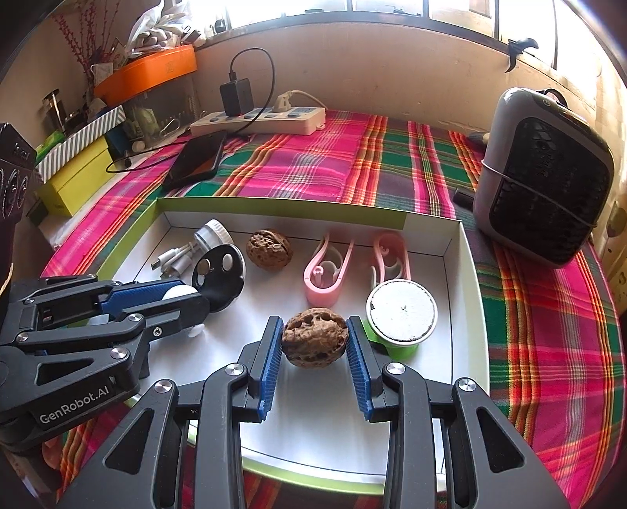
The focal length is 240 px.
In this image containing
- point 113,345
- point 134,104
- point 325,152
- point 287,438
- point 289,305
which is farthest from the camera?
point 134,104

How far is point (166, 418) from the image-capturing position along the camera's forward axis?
5.1cm

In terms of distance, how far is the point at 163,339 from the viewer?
131 mm

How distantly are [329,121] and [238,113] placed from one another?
0.522 ft

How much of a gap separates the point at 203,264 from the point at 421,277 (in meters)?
0.138

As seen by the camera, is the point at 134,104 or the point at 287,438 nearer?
the point at 287,438

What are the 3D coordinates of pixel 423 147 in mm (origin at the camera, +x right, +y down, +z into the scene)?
(156, -161, 283)

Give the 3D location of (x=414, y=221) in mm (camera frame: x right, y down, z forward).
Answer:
(64, -26, 140)

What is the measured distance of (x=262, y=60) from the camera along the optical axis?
37.0 centimetres

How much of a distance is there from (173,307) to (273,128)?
0.311 m

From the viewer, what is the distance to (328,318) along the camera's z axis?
0.109m

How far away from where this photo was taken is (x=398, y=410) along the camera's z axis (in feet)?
0.199

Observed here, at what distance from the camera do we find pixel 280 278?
0.155 m

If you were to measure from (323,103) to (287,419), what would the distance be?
1.678 feet

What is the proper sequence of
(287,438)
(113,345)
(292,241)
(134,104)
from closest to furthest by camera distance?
(113,345)
(287,438)
(292,241)
(134,104)

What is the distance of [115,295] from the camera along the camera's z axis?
0.102 metres

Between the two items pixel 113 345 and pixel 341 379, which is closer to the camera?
pixel 113 345

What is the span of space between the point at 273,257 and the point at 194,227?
0.099 metres

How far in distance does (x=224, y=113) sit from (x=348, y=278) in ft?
1.404

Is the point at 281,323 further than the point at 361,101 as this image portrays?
No

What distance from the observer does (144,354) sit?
80mm

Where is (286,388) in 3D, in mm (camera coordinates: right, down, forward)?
(-13, 65, 112)

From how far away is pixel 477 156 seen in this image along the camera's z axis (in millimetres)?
274
